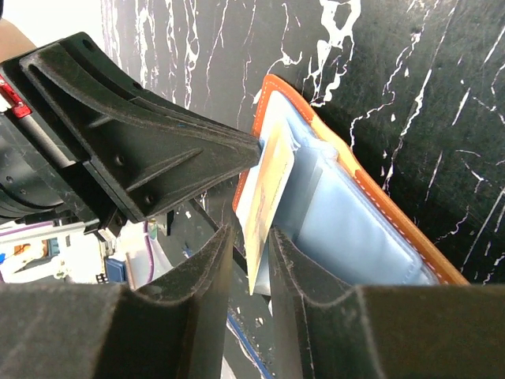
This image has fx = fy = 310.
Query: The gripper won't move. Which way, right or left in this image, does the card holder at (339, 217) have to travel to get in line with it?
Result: Left.
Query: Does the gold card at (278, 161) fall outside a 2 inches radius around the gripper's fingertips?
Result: No.
